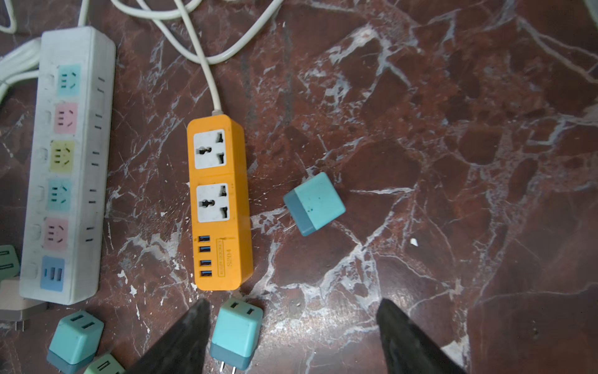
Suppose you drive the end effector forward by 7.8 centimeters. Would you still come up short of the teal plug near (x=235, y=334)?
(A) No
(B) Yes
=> A
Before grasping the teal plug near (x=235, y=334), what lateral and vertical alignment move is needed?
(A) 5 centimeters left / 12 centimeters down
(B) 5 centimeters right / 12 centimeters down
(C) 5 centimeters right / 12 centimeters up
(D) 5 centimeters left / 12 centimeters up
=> A
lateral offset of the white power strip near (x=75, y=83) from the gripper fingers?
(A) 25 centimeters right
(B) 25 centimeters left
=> B
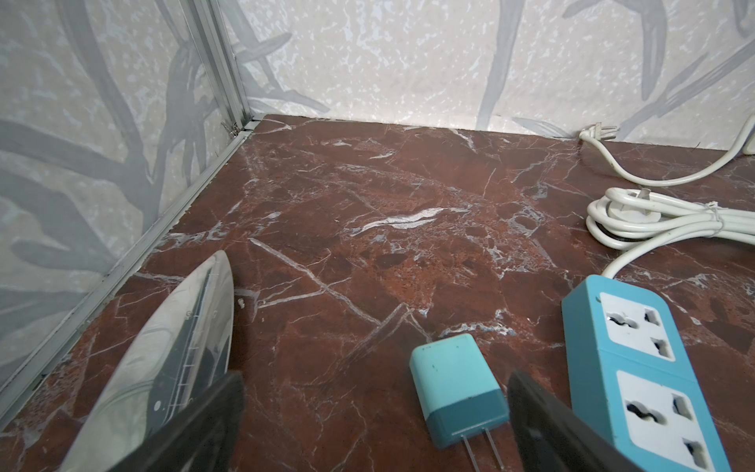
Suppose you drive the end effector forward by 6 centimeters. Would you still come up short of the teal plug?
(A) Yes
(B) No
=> B
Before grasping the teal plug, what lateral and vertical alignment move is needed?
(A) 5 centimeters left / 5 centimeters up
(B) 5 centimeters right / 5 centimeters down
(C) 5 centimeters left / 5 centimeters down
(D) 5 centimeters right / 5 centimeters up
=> B
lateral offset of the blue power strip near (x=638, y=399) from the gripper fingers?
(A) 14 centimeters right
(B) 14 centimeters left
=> A
